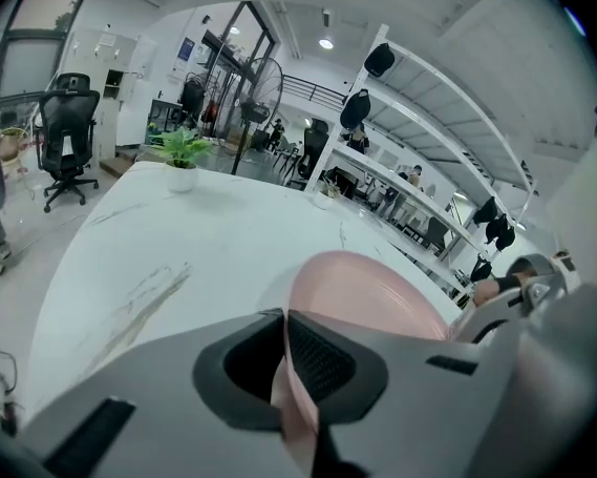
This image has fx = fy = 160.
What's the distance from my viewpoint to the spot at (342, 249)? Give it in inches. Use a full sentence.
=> The z-distance from the camera to the spot at (342, 249) is 12.0 inches.
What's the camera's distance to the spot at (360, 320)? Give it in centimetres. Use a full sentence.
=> The distance between the lens and the spot at (360, 320) is 16.7 centimetres.
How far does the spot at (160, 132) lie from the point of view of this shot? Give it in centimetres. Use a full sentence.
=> The spot at (160, 132) lies at roughly 176.6 centimetres from the camera.
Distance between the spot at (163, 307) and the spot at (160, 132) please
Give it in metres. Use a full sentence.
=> Taking depth into account, the spot at (163, 307) and the spot at (160, 132) are 3.340 metres apart.
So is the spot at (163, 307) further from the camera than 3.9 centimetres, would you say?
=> yes
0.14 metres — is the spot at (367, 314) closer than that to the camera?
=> no
